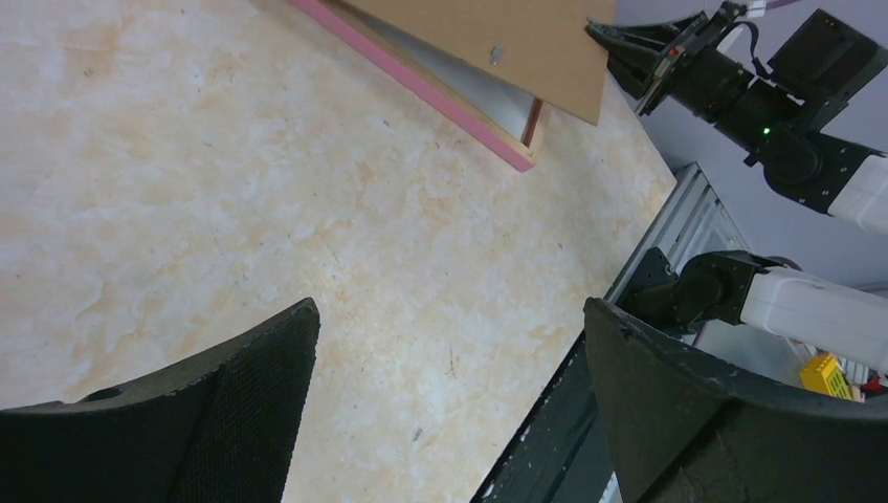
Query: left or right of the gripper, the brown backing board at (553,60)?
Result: Confirmed: right.
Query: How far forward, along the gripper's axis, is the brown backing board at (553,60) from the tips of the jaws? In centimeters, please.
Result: Still 33.8 cm.
